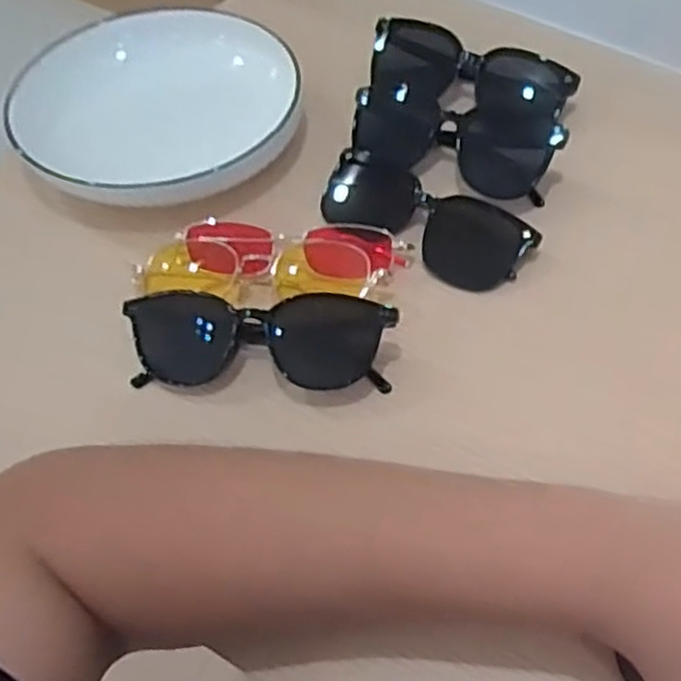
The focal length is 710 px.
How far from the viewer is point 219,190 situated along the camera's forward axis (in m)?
0.483

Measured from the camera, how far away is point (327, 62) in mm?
643

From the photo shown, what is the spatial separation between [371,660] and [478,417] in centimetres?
13.7

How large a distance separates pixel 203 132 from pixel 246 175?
0.087m

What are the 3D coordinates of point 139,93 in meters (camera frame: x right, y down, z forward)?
(-0.116, -0.152, 0.539)

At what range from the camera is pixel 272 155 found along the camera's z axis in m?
0.484

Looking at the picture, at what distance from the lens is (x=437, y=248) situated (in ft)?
1.419

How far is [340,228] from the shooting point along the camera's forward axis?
44.7 cm

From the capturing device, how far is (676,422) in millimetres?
366

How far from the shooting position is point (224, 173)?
0.470m

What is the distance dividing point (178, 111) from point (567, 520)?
402 millimetres

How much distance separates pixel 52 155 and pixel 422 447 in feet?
1.008

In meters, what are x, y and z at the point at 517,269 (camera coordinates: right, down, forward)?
(0.108, -0.040, 0.419)

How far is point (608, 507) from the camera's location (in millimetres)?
259

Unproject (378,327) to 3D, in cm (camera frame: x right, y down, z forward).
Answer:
(2.4, -0.3, 38.0)

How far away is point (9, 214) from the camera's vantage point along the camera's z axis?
53.5 centimetres
